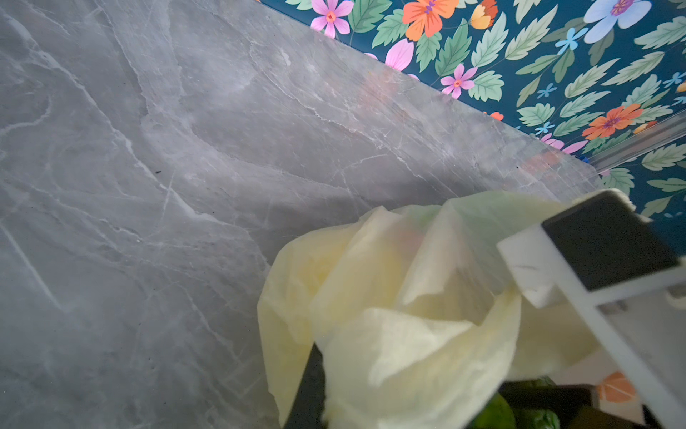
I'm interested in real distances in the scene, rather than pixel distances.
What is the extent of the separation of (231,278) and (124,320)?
57 millimetres

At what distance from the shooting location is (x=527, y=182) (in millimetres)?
392

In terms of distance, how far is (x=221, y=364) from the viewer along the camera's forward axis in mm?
140

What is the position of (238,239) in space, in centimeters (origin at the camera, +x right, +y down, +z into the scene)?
(-6.5, 1.5, 17.2)

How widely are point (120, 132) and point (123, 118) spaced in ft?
0.040

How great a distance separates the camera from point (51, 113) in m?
0.156

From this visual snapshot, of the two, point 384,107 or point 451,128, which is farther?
point 451,128

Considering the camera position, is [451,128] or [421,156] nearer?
[421,156]

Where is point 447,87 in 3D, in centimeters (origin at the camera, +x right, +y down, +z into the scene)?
(21.3, -22.0, 43.1)

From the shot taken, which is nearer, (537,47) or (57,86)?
(57,86)

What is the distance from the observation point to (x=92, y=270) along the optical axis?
0.133 meters

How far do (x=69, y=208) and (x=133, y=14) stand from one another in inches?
7.14

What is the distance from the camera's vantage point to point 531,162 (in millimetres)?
431

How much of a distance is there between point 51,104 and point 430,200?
0.324m

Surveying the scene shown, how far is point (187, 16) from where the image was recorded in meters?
0.238

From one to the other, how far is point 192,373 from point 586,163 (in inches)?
32.54

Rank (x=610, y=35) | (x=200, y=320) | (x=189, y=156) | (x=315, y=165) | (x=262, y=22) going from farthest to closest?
(x=610, y=35) → (x=262, y=22) → (x=315, y=165) → (x=189, y=156) → (x=200, y=320)

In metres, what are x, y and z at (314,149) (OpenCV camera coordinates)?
(-0.014, -0.062, 0.235)

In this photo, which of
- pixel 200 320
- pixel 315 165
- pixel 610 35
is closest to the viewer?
pixel 200 320

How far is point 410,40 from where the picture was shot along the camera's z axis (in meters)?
0.367

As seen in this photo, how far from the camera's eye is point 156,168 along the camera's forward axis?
16.9 centimetres

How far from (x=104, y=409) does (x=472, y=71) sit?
1.833ft

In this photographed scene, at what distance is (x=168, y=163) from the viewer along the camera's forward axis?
0.173 metres
